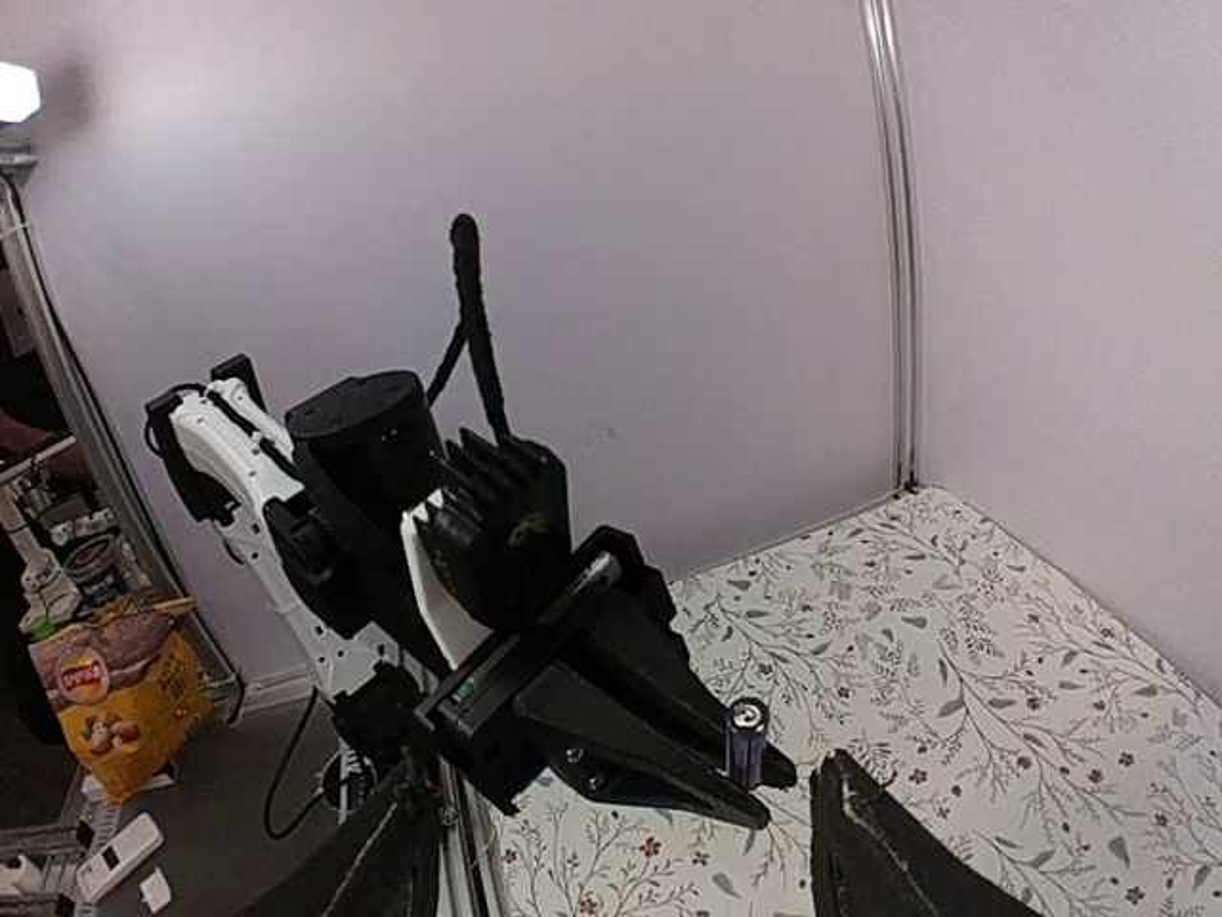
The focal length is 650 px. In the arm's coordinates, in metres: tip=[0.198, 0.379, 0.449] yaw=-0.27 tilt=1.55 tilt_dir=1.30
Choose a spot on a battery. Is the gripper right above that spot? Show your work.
Battery: at (745, 715)
Going straight down, the gripper lands: below the image
Offset right in the image ≈ 0.024 m
Offset up in the image ≈ 0.046 m
Image right, in the arm's axes = (cos(yaw), sin(yaw)) = (cos(-0.27), sin(-0.27)) = (0.964, -0.267)
Image up, in the arm's axes = (-sin(yaw), cos(yaw)) = (0.267, 0.964)
Move = offset right × image right + offset up × image up = 0.024 × (0.964, -0.267) + 0.046 × (0.267, 0.964) = (0.035, 0.038) m
New position = tip + move = (0.198, 0.379) + (0.035, 0.038) = (0.233, 0.417) m
Distance to move = √(0.035² + 0.038²) = 0.052 m
Lined up (within 0.02 m)? 0.052 ≥ 0.02, so no
